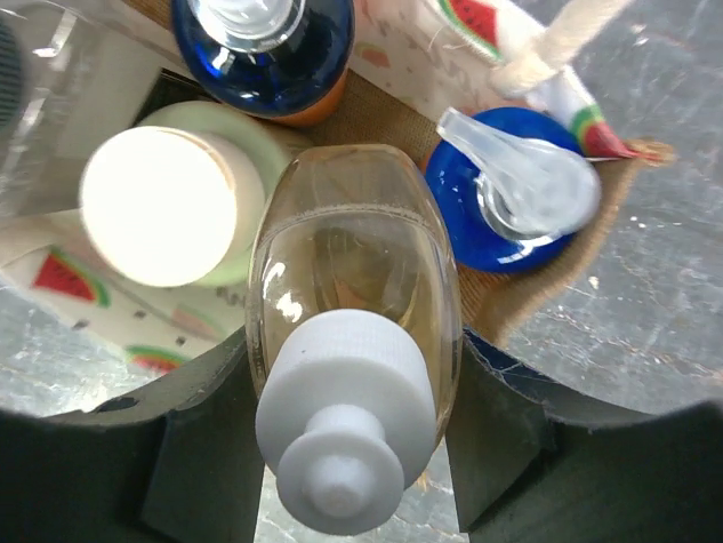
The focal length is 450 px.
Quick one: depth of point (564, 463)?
56 mm
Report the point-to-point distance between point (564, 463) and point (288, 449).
41 mm
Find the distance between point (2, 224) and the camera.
145 mm
